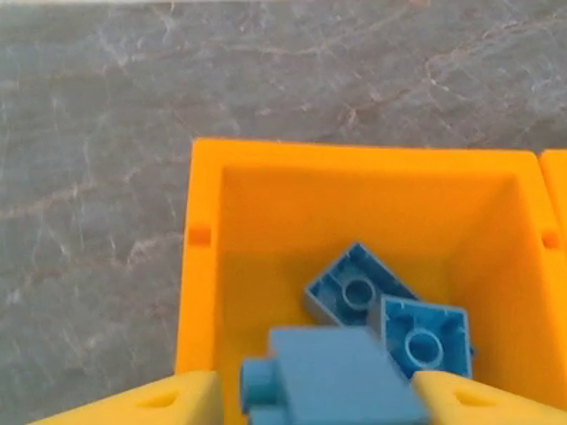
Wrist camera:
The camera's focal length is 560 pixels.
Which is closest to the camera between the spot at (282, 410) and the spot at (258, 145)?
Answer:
The spot at (282, 410).
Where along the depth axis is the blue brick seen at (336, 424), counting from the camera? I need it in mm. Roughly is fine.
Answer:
75 mm.
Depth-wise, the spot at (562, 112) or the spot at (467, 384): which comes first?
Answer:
The spot at (467, 384).
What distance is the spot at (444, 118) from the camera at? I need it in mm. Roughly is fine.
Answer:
294 mm.
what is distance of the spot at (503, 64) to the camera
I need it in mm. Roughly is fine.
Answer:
316 mm.
